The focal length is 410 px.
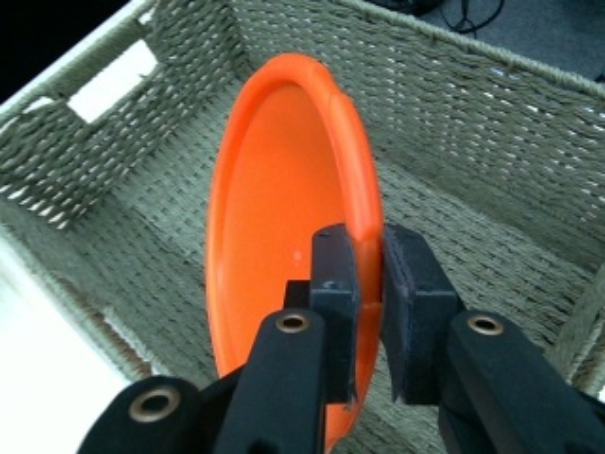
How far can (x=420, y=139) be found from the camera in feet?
1.111

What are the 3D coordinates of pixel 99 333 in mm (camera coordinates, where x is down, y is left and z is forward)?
(52, 99, 206)

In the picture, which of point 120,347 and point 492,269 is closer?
point 120,347

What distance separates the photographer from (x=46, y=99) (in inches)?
12.54

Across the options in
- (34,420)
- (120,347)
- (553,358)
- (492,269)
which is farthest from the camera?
(34,420)

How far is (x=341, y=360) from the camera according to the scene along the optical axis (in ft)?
0.244

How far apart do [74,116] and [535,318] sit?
1.233 ft

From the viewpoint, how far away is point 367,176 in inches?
3.83

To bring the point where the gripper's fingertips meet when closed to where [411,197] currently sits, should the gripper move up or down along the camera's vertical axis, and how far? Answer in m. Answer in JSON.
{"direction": "up", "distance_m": 0.030}

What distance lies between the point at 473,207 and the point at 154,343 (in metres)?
0.256

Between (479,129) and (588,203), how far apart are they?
0.290 ft

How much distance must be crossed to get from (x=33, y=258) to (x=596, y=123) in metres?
0.326

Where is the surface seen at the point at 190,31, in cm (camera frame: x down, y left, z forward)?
(-17.4, 9.9, 36.8)

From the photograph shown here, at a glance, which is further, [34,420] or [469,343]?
[34,420]

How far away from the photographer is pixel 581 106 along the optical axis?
0.726 feet

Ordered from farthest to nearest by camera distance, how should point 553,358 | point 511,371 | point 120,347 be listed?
1. point 553,358
2. point 120,347
3. point 511,371

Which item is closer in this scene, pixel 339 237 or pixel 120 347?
pixel 339 237

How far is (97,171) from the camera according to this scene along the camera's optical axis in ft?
1.230

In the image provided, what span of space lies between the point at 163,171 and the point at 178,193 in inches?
1.30

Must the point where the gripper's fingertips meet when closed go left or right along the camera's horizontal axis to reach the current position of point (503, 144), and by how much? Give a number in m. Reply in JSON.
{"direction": "right", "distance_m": 0.127}

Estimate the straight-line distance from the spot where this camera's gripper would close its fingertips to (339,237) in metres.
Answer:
0.017

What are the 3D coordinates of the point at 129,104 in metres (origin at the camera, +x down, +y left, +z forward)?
(-0.106, 0.149, 0.363)

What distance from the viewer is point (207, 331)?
31.8 centimetres

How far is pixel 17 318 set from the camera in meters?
0.366

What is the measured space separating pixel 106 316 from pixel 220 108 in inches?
9.46

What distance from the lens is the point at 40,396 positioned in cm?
32.9

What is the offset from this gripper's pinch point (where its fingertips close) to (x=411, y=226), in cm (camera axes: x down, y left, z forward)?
(-0.7, -7.1, 20.8)
